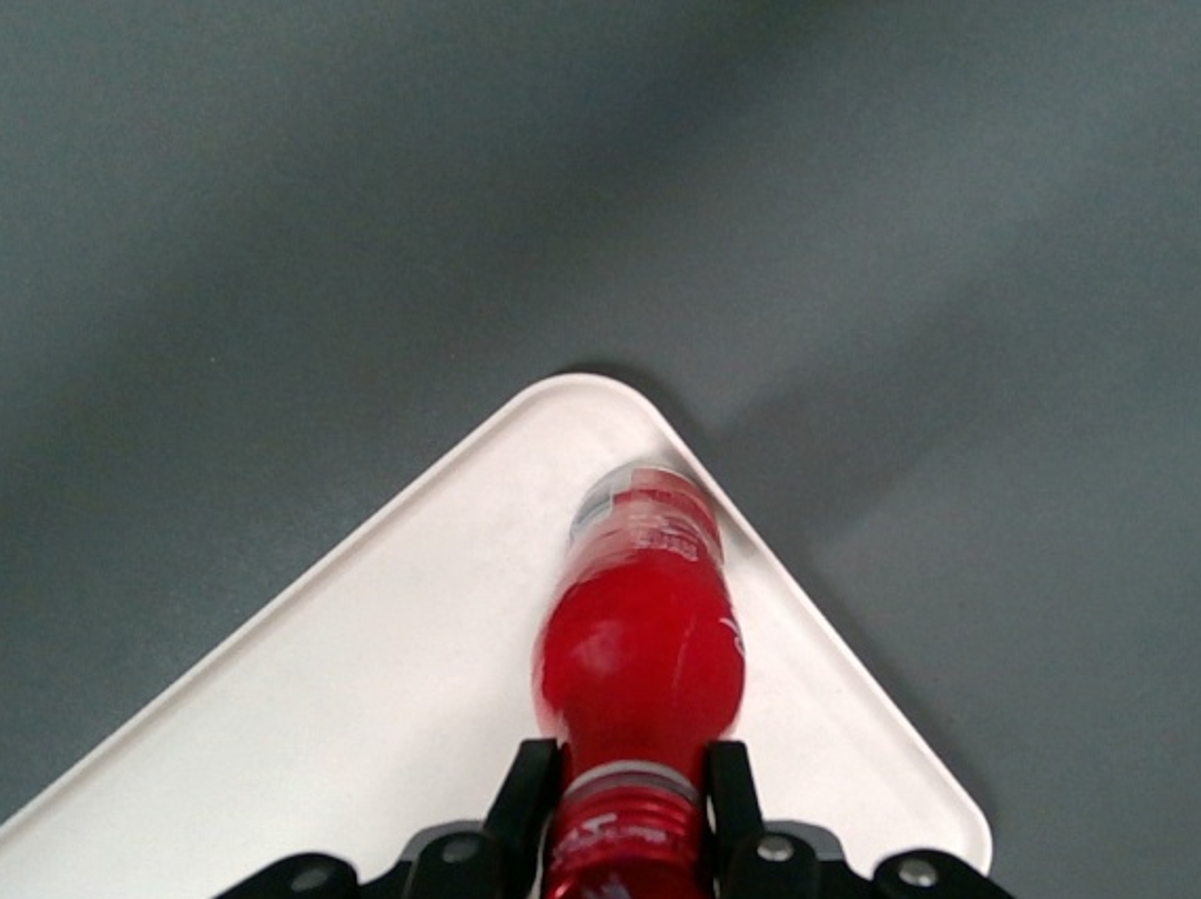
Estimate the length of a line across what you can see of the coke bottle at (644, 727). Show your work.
Real span ≈ 3.8 cm
Endpoints: (543, 727), (731, 727)
Apparent span = 731 - 543 = 188 px
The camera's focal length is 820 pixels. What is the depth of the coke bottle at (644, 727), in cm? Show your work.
Depth = focal length · real span / apparent span = 820 · 3.8 / 188 = 16.6 cm
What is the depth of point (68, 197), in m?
0.265
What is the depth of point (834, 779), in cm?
31.9
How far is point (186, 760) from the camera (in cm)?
30.4
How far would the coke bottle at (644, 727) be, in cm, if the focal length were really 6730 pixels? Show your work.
Depth = focal length · real span / apparent span = 6730 · 3.8 / 188 = 136.0 cm
